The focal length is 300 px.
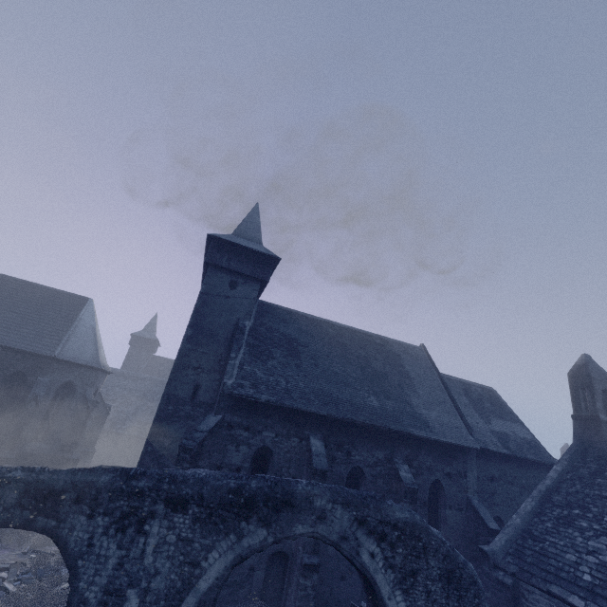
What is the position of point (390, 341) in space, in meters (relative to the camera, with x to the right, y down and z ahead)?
(6.01, 2.66, 21.02)

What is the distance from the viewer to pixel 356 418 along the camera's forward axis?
13.9 metres

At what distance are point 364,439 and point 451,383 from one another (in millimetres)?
9994

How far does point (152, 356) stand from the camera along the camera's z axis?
50.0m

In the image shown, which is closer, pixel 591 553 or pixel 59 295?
pixel 591 553

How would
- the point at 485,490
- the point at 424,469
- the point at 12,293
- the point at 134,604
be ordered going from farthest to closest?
1. the point at 12,293
2. the point at 485,490
3. the point at 424,469
4. the point at 134,604

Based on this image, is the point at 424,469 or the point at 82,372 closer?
the point at 424,469

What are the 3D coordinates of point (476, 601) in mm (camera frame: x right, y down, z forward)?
(5004, 8623, 8773)

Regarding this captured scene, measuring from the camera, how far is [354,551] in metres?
8.48

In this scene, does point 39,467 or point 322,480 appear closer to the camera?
point 39,467

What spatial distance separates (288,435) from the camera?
13117 millimetres

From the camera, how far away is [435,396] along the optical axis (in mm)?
17859

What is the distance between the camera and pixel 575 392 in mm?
16578

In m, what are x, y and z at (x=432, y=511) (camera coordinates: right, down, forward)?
(6.10, 9.89, 14.41)

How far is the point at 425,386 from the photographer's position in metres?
18.3

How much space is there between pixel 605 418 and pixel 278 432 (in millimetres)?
16419

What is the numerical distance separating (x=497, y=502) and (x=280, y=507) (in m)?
13.7

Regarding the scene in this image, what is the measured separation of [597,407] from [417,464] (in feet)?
32.4

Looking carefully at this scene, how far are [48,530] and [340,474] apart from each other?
10.00m

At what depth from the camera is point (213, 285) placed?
55.2 feet

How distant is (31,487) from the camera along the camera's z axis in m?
7.29

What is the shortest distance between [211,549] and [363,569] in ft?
13.7

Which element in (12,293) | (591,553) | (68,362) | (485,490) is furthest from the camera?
(12,293)
